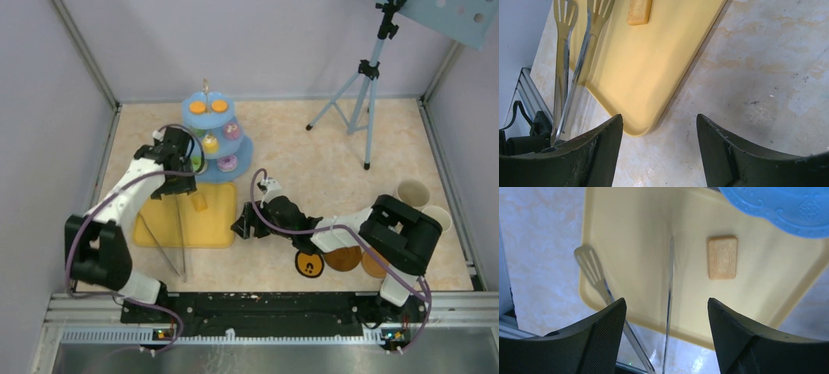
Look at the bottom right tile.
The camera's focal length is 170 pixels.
**The gripper needs to line up with the light-blue three-tier stand at pixel (779, 204); what side-to-side move does that take?**
To be in line with the light-blue three-tier stand at pixel (779, 204), the fingertips should slide 122 mm to the right.

**Still short of the yellow tray at pixel (627, 233) after the jaws advance 80 mm straight ahead? True or false?**
true

**Is the single tan biscuit at pixel (722, 257) to the gripper's left or to its right?**
With the gripper as reference, the single tan biscuit at pixel (722, 257) sits to the right.

**So is the yellow tray at pixel (627, 233) left of the fingers, or right of them?**
With the gripper as reference, the yellow tray at pixel (627, 233) sits to the left.

**Distance from the jaw tips to the single tan biscuit at pixel (722, 257) along the approach axis?**
Looking down the gripper's axis, the fingertips are behind the single tan biscuit at pixel (722, 257) by 82 mm.

**How far does the arm still need to advance before the fingertips are even with the light-blue three-tier stand at pixel (779, 204)?**
The remaining forward travel before the fingers are even with the light-blue three-tier stand at pixel (779, 204) is 98 mm.

